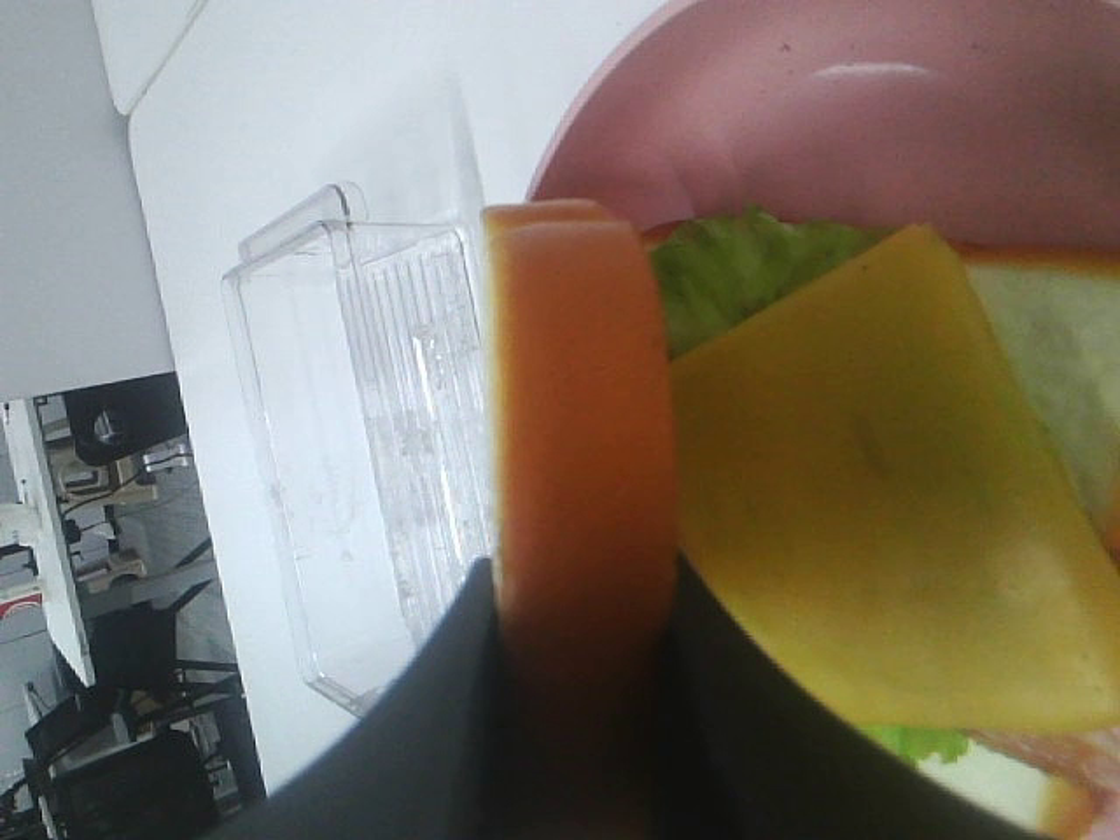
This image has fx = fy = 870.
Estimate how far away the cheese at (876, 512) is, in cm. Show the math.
Real size: about 7.8 cm
Endpoints: (772, 306), (984, 726)
Apparent size = sqrt((984 - 772)^2 + (726 - 306)^2) = 470 px
Distance from the camera = focal length * real size / apparent size = 870 * 7.8 / 470 = 14.4 cm
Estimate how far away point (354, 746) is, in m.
0.075
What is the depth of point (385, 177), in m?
0.352
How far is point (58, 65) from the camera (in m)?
0.701
